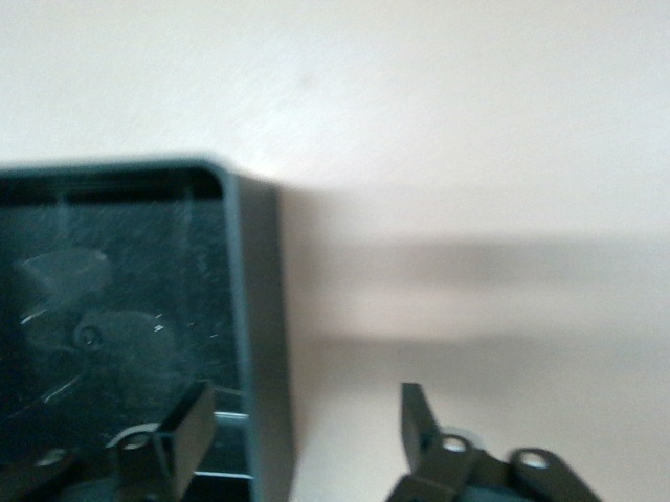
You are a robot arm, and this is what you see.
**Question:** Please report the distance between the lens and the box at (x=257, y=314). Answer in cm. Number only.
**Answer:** 19.2

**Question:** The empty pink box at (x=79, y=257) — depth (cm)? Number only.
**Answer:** not in the image

